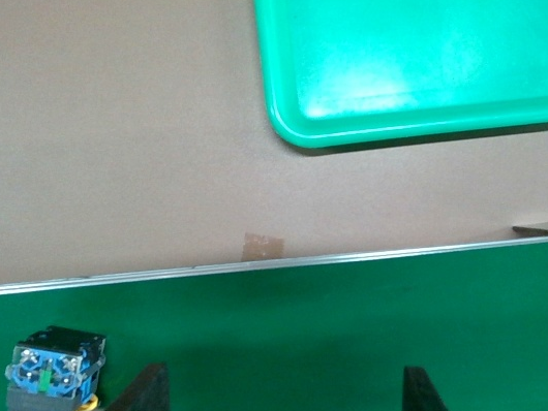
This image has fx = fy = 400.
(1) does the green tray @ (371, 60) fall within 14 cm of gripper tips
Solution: No
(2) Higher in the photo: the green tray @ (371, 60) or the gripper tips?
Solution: The green tray @ (371, 60)
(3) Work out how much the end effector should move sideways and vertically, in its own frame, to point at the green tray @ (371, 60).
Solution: Right by 5.2 cm, then up by 16.6 cm
